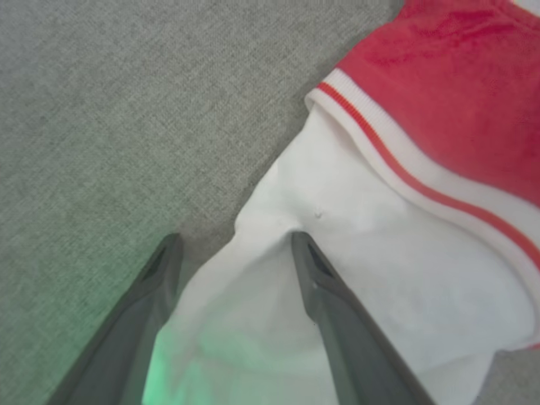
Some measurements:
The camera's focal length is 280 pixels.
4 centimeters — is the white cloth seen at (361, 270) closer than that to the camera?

No

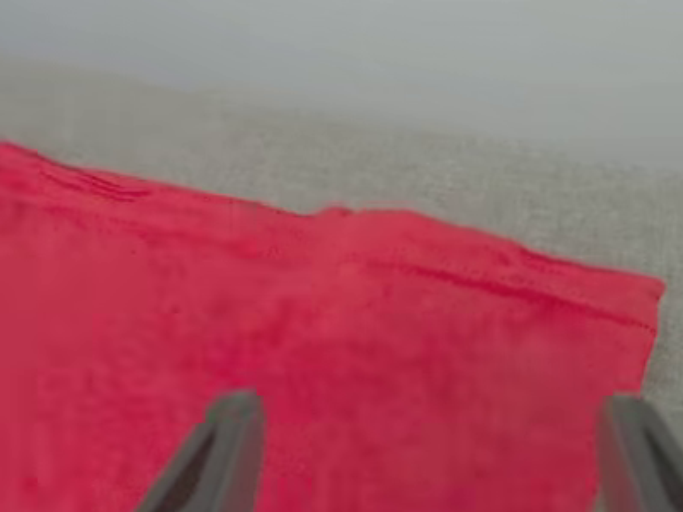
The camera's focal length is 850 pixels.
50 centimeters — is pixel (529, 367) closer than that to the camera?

Yes

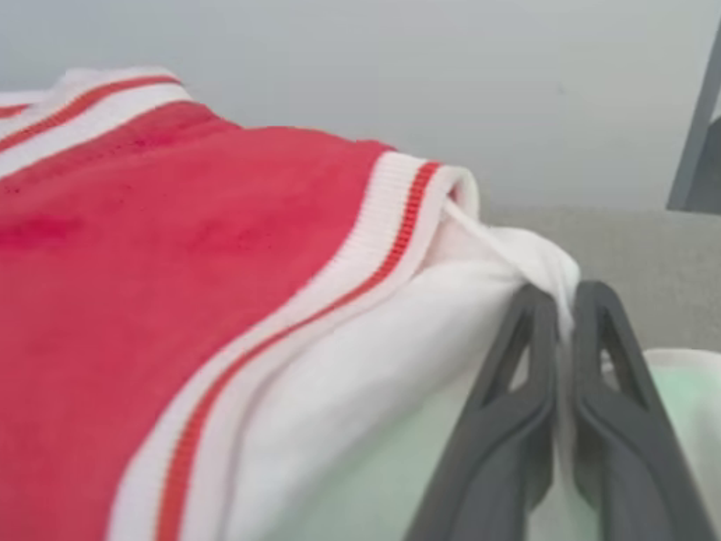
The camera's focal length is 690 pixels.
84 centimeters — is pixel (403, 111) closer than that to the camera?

Yes

